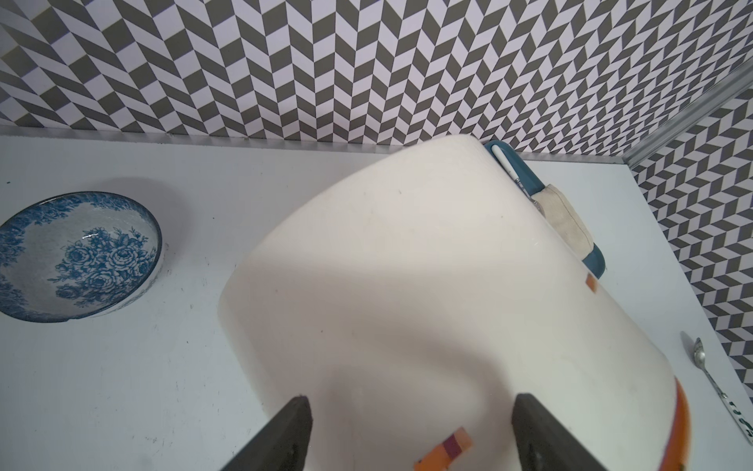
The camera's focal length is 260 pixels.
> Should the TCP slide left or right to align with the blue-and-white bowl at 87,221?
Left for the blue-and-white bowl at 87,221.
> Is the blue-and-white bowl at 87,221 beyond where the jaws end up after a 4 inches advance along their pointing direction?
yes
